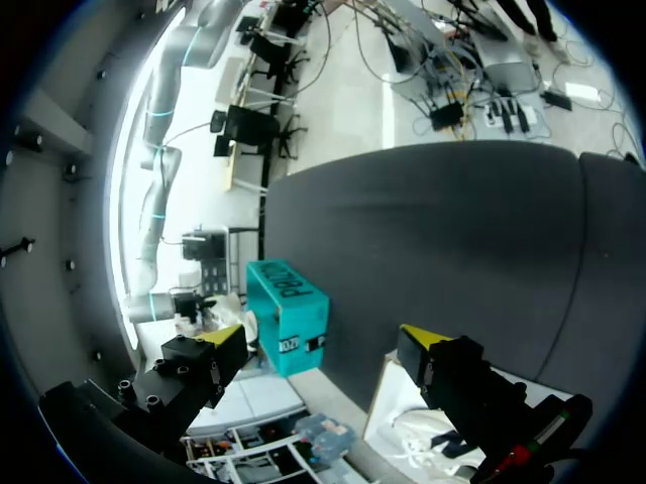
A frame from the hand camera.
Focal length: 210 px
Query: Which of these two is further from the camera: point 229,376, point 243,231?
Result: point 243,231
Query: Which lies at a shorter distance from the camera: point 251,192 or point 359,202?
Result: point 359,202
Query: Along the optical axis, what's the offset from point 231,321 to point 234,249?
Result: about 2531 mm
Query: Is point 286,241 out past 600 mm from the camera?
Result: yes
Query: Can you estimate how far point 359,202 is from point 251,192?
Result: about 2976 mm
